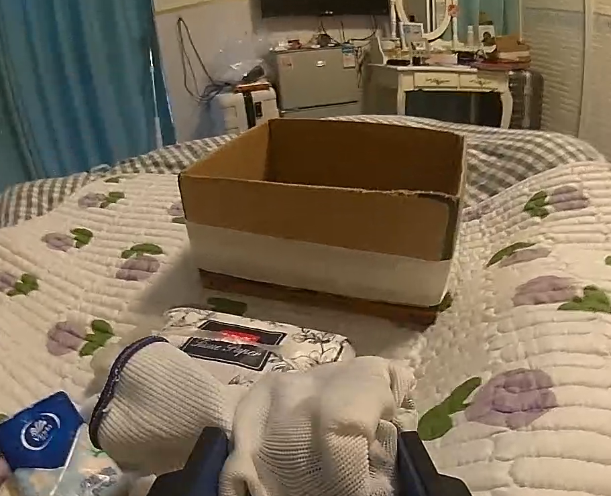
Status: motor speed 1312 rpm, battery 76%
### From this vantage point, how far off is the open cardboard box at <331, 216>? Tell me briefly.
Close to 290 millimeters.

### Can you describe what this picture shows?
An open cardboard box sits on a quilted bed cover behind a floral-patterned pack, a blue and white pack and a white knitted item held in a gripper.

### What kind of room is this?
It looks like a bedroom, with a bed in the foreground.

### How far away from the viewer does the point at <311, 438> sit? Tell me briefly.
It's 97 millimeters away.

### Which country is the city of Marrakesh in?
Morocco

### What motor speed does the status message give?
1312 rpm

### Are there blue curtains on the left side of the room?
Yes, there are.

